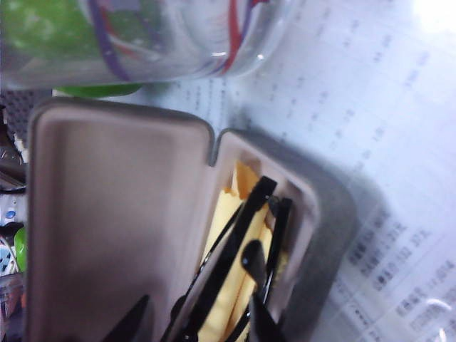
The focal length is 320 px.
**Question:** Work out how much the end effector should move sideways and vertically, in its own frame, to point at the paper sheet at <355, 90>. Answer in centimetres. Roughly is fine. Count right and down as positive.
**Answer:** [4, -5]

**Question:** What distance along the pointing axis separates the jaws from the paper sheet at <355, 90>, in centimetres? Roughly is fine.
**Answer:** 3

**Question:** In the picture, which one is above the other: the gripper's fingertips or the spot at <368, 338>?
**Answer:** the gripper's fingertips

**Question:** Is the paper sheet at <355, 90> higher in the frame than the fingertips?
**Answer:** yes

